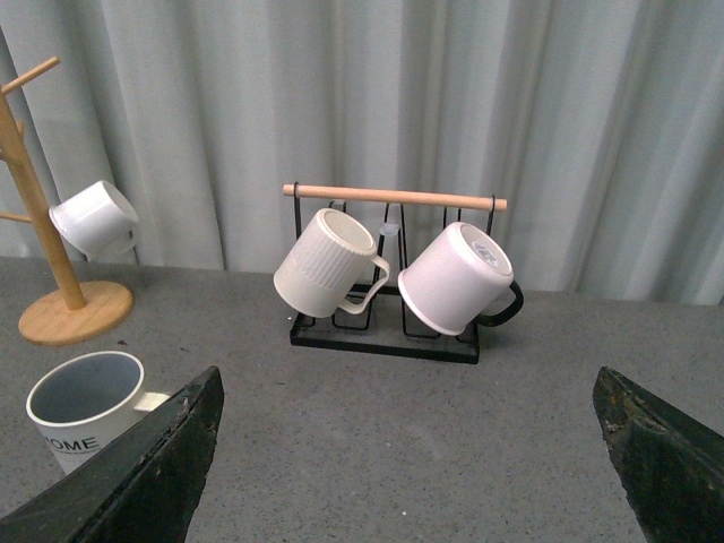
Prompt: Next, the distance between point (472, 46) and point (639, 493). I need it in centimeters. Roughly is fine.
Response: 56 centimeters

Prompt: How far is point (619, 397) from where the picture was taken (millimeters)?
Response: 90 millimeters

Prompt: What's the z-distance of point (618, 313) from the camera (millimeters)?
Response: 622 millimeters

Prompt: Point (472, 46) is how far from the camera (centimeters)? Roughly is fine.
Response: 54 centimeters

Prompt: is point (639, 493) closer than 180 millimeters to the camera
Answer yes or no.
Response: yes

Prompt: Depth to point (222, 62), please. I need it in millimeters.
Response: 554 millimeters

